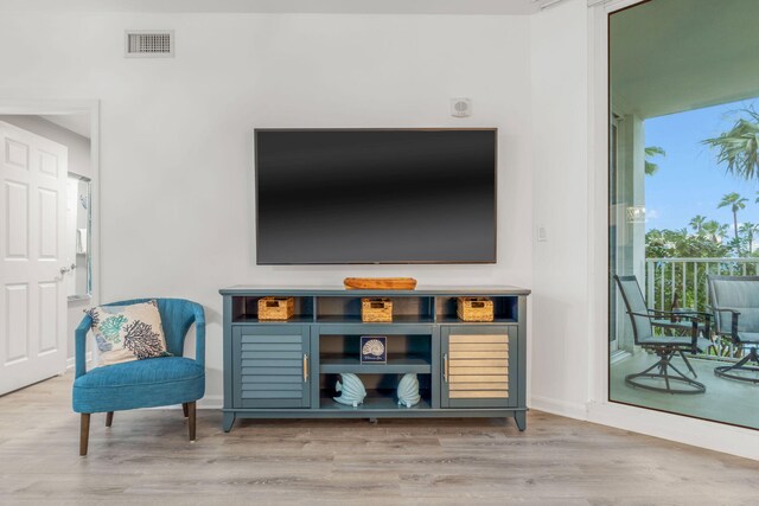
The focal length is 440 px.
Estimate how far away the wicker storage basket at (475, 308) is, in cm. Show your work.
Opposite edges: (456, 309), (494, 309)
Physical span ≈ 22.3 cm
Span in the image = 494 − 456 = 38 px
Distance = focal length × physical span / span in the image = 440 × 22.3 / 38 = 258.2 cm
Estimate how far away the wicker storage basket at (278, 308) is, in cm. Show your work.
Opposite edges: (257, 308), (295, 308)
Physical span ≈ 22.7 cm
Span in the image = 295 − 257 = 38 px
Distance = focal length × physical span / span in the image = 440 × 22.7 / 38 = 262.8 cm
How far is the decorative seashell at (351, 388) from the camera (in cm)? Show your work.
Opposite edges: (350, 373), (350, 406)
Physical span ≈ 19.9 cm
Span in the image = 406 − 373 = 33 px
Distance = focal length × physical span / span in the image = 440 × 19.9 / 33 = 265.3 cm
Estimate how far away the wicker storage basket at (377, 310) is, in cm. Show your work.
Opposite edges: (360, 310), (393, 310)
Physical span ≈ 19.4 cm
Span in the image = 393 − 360 = 33 px
Distance = focal length × physical span / span in the image = 440 × 19.4 / 33 = 258.7 cm
